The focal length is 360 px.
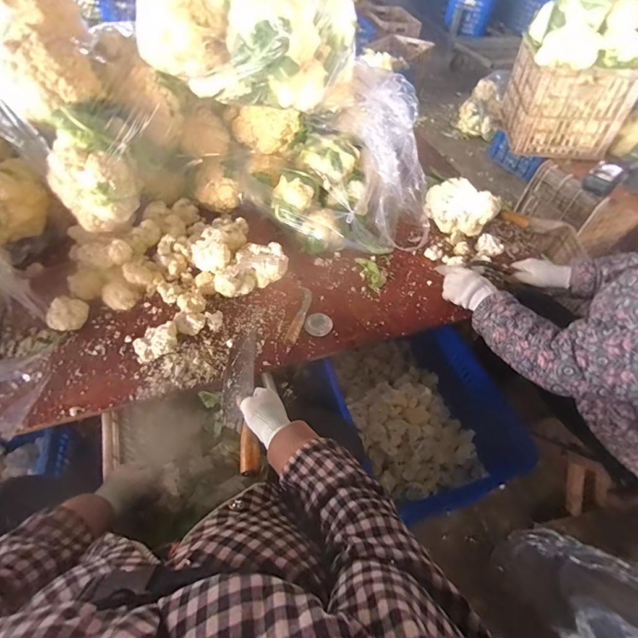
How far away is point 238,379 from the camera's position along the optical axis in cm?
66.9

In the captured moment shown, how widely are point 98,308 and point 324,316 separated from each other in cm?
52.0

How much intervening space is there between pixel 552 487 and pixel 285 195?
41.44 inches

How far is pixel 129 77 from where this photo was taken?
76.3 centimetres

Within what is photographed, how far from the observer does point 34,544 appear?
1.304 feet

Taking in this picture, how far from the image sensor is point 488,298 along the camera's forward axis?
800mm

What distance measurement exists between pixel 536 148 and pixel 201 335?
62.53 inches

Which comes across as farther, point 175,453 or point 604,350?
point 175,453

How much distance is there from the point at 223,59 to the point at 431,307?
705 mm

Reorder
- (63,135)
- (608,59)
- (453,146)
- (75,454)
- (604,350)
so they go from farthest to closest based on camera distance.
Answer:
(453,146), (608,59), (75,454), (63,135), (604,350)

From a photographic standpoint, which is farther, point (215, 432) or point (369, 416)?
point (369, 416)

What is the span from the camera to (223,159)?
0.976 meters

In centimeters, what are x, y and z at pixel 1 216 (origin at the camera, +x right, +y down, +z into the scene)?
(-66.2, -21.3, 75.4)

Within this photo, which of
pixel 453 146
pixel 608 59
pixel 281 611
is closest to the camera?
pixel 281 611

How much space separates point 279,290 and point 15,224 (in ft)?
1.933

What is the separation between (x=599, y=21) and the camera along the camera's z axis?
124.4 cm

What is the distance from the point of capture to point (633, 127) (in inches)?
58.29

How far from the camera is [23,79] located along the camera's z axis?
664mm

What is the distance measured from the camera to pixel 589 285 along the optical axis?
851mm

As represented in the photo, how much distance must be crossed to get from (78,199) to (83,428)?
0.631 m

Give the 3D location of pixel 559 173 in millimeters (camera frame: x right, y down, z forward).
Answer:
(1007, -609, 1510)

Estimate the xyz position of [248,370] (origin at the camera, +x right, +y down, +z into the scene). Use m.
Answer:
(-0.129, 0.093, 0.658)
